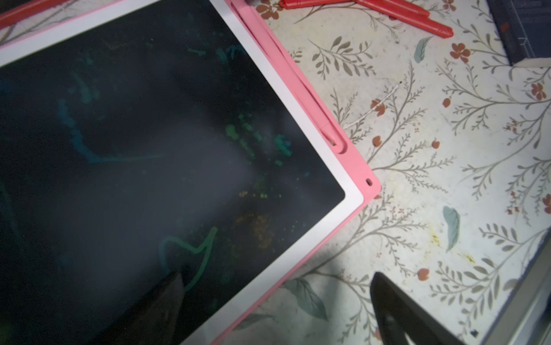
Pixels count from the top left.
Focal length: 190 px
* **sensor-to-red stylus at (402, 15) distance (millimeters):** 156
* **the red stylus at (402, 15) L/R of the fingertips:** right
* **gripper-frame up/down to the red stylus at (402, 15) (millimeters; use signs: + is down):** -123
